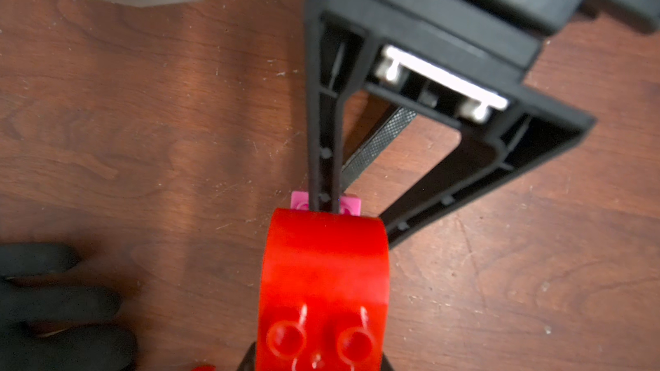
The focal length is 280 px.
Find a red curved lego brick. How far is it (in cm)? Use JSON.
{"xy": [321, 313], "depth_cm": 6.7}
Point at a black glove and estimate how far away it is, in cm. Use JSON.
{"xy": [12, 321], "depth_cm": 15.8}
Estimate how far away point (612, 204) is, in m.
0.157
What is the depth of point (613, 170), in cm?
15.6
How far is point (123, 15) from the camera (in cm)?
16.3
